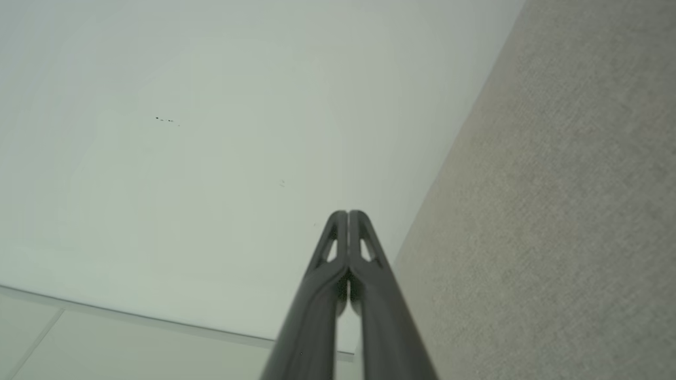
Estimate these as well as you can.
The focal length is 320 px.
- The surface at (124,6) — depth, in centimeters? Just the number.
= 55.3
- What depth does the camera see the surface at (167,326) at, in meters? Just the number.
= 1.135
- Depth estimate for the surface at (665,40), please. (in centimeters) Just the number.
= 15.7
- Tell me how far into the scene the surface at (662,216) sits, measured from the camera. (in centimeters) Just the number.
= 14.0
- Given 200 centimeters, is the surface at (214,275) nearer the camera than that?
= yes
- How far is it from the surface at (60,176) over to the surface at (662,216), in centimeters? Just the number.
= 106.8
